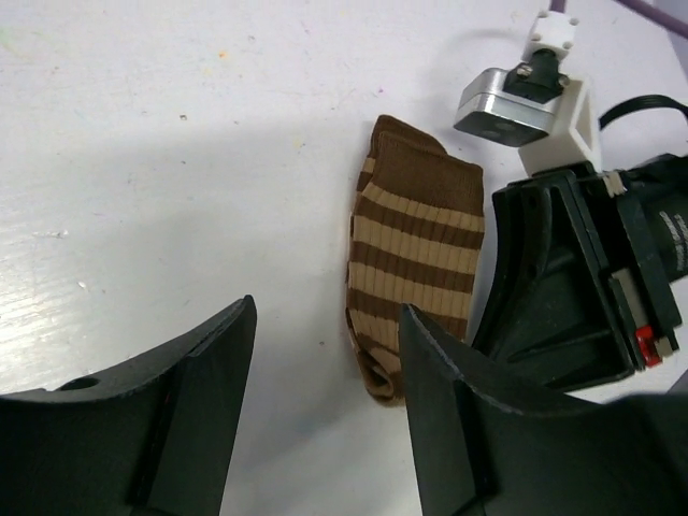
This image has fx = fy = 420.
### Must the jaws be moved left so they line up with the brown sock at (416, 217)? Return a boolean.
false

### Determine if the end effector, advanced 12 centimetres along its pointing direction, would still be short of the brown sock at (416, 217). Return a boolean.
false

